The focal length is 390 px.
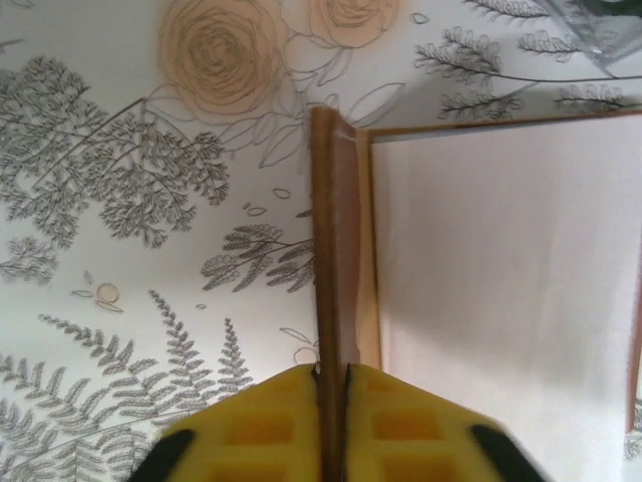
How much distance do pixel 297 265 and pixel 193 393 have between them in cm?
6.4

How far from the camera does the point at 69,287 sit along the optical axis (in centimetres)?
13.8

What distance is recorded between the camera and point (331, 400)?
70 millimetres

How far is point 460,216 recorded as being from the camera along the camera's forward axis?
0.11 m

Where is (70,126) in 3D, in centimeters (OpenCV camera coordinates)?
(-8.2, -3.7, 12.5)

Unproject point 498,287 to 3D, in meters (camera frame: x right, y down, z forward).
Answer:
(0.053, 0.014, 0.119)

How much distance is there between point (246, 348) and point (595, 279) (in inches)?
4.51

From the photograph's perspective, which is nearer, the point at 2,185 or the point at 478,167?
the point at 478,167

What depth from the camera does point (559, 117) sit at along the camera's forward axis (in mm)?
117

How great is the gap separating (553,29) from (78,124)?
148mm

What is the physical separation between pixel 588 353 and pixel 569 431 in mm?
29

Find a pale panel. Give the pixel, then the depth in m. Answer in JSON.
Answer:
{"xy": [502, 301], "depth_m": 0.120}

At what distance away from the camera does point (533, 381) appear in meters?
0.12

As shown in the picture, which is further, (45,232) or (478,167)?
(45,232)

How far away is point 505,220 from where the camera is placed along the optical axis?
0.11 m

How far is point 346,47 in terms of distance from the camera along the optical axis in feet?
0.38

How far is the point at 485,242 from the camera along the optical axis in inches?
4.54

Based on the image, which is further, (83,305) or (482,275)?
(83,305)
